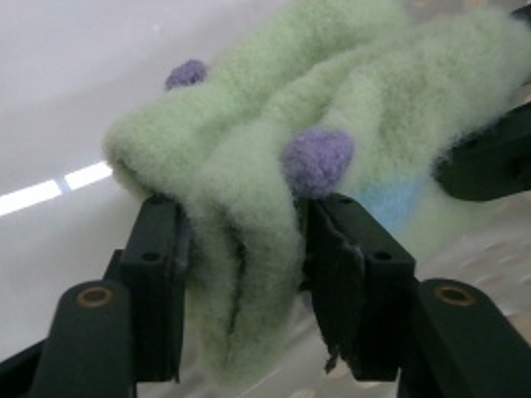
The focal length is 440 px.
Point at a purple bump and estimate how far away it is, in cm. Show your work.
Position in the image: (320, 147)
Opposite edges: (297, 195), (330, 130)
Size in pixels = sqrt((330 - 297)^2 + (195 - 130)^2) = 73 px
Physical size ≈ 1.5 cm
Distance from the camera = focal length * physical size / size in pixels = 440 * 1.5 / 73 = 9.0 cm
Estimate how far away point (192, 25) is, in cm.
18.0
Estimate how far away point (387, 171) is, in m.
0.099
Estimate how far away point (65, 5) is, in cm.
16.2
